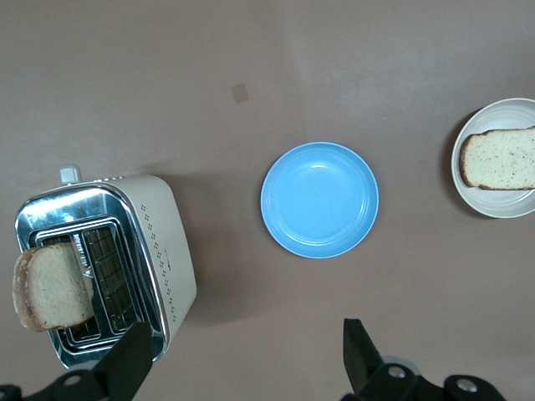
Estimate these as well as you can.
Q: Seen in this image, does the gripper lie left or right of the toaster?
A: right
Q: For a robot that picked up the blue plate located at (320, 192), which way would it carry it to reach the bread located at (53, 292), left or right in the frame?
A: left
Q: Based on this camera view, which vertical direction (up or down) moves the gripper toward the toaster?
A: up
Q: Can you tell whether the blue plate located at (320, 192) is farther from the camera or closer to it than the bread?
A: farther
